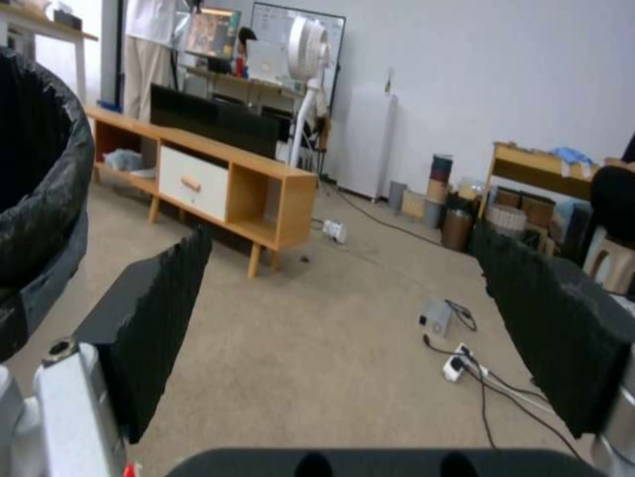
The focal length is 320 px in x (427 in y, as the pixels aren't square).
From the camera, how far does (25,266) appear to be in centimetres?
14.3

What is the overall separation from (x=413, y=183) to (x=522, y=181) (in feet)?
4.346

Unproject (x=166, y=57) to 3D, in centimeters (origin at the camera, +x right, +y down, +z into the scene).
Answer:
(-115.1, -103.9, 244.8)

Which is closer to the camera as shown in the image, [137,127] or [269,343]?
[269,343]

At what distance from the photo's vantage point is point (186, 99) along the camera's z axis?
1927 millimetres

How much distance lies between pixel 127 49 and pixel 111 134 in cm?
81.2

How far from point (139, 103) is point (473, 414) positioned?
8.739ft

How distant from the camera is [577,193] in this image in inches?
108.52

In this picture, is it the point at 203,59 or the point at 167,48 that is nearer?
the point at 167,48

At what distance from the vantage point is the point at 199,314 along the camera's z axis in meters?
1.137

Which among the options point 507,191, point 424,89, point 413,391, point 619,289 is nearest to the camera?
point 413,391

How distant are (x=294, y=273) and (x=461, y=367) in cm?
82.3

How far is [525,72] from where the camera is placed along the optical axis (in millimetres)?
3530

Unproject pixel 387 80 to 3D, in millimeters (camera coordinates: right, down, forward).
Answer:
(902, -1522, 4121)

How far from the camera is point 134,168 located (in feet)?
5.953

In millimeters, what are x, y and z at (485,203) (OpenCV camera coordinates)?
(1554, -246, 2978)

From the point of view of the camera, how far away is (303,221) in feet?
5.055

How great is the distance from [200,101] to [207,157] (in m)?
0.503

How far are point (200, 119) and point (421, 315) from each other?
1470mm

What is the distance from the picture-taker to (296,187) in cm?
142.0

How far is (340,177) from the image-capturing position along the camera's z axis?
166.55 inches

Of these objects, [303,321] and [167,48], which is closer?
[303,321]

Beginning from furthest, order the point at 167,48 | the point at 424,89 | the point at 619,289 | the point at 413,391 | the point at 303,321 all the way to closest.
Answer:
1. the point at 424,89
2. the point at 167,48
3. the point at 619,289
4. the point at 303,321
5. the point at 413,391
